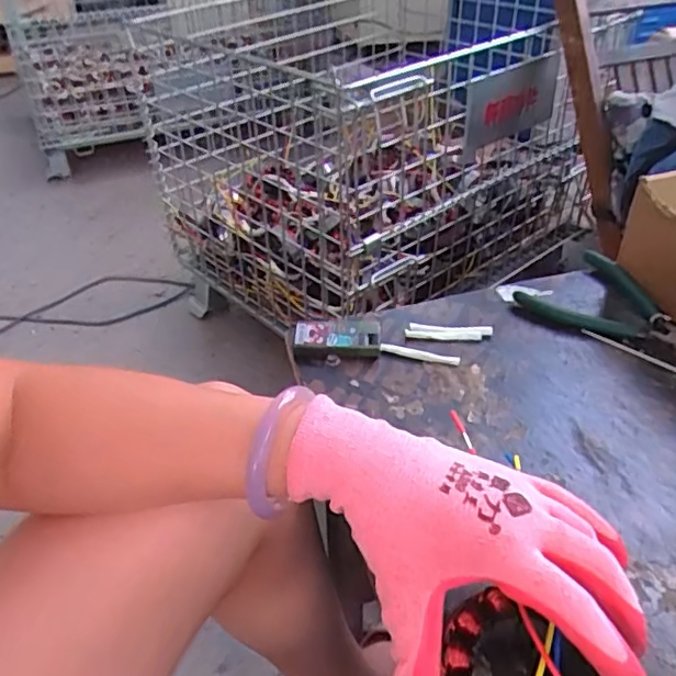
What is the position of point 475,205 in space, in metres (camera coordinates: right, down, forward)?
(0.255, -0.245, 1.183)

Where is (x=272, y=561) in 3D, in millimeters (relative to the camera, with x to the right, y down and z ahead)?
(-45, 153, 437)

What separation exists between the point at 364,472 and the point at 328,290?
2.668ft

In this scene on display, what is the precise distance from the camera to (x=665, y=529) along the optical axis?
14.81 inches

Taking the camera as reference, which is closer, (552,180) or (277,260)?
(277,260)

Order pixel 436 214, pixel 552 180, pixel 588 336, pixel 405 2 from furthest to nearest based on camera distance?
pixel 405 2 > pixel 552 180 > pixel 436 214 > pixel 588 336

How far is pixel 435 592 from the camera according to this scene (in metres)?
0.283

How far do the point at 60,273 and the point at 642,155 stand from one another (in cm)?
140.6

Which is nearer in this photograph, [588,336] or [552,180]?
[588,336]

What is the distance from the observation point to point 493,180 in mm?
1192

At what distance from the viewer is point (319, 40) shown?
6.061 ft

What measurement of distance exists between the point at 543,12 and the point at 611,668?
4.357 feet

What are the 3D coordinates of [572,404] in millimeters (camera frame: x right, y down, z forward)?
(167, 47, 455)

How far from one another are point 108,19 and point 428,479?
2234mm

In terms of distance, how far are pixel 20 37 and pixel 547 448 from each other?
2006 millimetres

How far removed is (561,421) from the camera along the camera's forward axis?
441mm

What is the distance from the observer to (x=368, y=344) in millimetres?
497

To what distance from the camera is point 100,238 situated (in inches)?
72.52

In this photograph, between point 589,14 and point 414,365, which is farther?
point 589,14

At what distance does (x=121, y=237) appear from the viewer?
6.016 feet

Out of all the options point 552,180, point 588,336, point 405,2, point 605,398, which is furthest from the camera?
point 405,2

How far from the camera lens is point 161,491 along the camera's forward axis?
33.1cm

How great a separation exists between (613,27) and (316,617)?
1.203m
